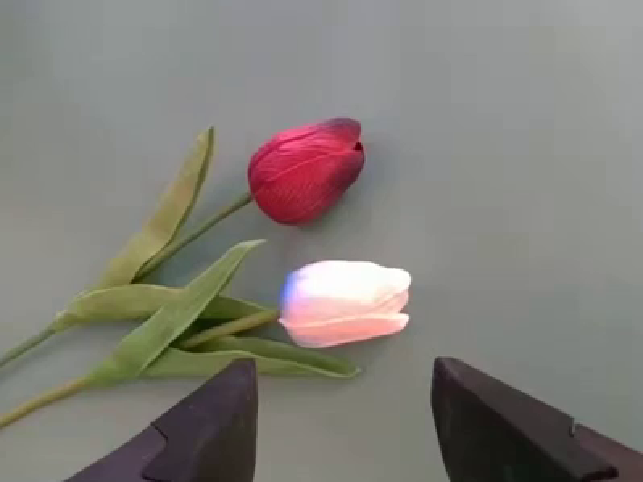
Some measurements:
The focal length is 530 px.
Does the distance from the fingertips to the red tulip @ <308, 170>, in a straight line, come to more than 20cm?
no

On screen, must the red tulip @ <308, 170> move down or up to reach the white tulip @ <344, 303>?
down

